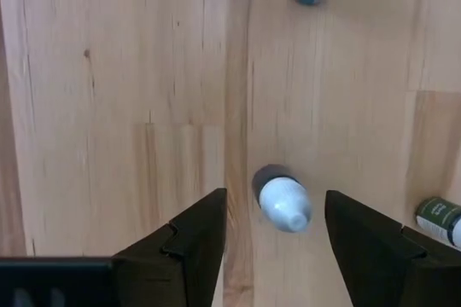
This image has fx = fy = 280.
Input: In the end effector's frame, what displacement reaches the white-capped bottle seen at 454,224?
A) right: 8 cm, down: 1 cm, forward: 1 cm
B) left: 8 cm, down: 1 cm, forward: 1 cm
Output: A
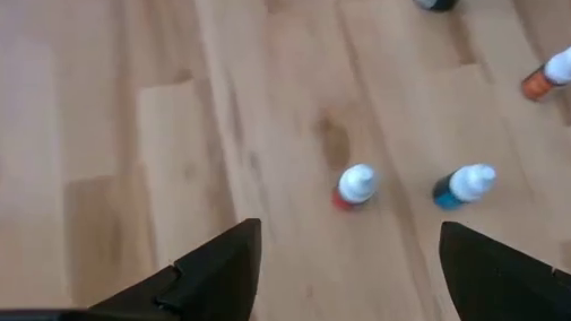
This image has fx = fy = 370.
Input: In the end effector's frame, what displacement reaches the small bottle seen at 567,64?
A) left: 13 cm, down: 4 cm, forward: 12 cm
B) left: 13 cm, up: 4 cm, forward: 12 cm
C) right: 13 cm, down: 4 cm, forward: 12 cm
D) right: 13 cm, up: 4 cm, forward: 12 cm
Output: D
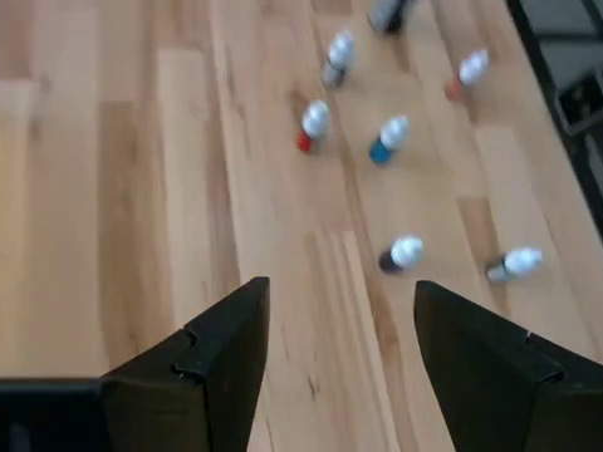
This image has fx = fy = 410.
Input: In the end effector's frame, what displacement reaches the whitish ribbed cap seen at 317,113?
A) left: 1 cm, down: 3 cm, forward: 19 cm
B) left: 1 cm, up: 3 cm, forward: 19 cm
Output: B
